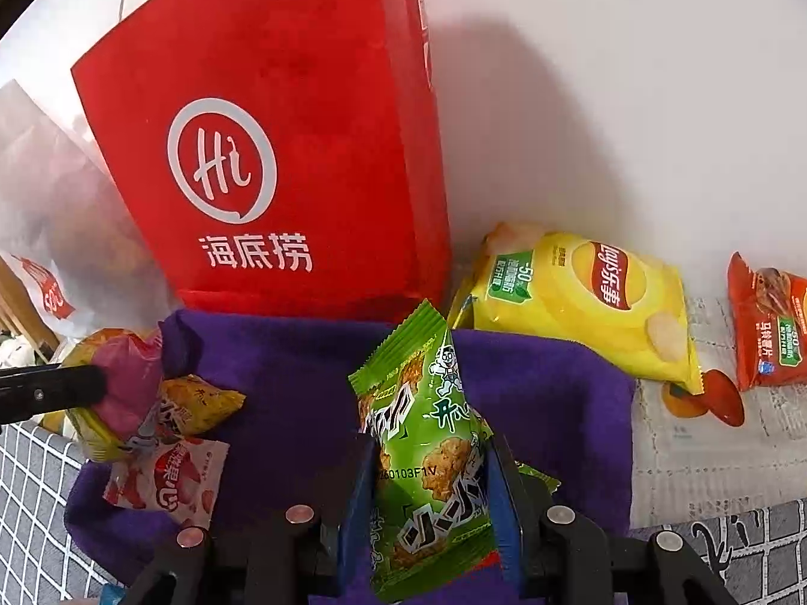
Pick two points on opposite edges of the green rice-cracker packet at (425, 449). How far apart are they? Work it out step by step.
Real span ~ 3.4 cm
Edges: (378, 455), (488, 442)
Apparent span = sqrt((488 - 378)**2 + (455 - 442)**2) = 111 px
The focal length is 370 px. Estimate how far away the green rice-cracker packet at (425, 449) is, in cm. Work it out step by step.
Depth = focal length * real span / apparent span = 370 * 3.4 / 111 = 11.3 cm
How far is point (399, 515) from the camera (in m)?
0.101
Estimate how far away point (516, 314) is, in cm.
22.9
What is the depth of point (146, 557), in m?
0.155
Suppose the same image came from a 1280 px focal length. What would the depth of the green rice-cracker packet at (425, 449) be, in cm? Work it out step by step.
Depth = focal length * real span / apparent span = 1280 * 3.4 / 111 = 39.2 cm
